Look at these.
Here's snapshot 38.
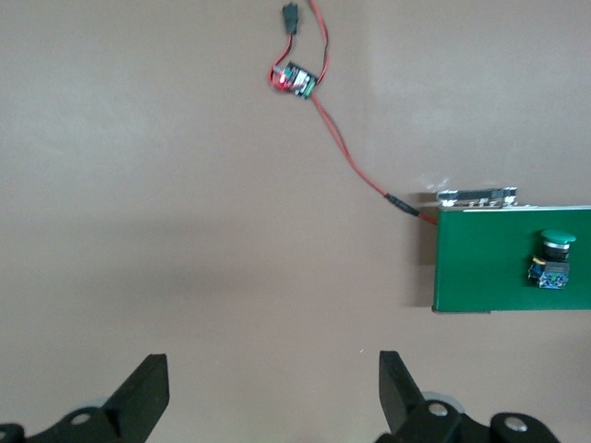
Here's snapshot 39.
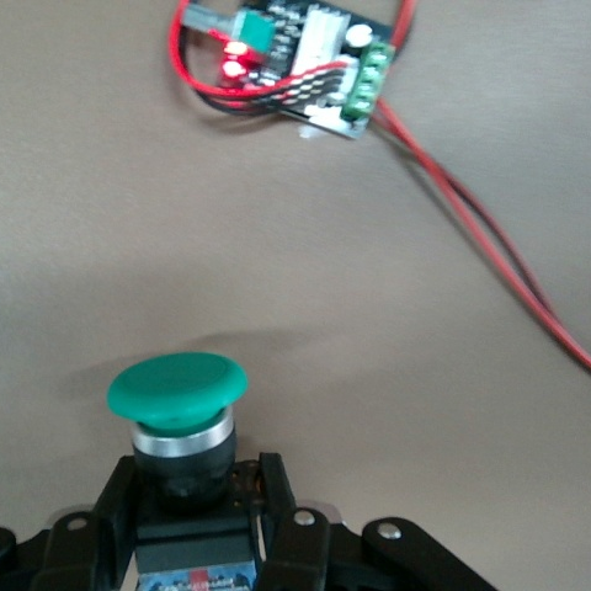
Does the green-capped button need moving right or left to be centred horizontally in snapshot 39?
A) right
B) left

A)

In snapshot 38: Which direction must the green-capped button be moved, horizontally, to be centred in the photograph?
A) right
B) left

B)

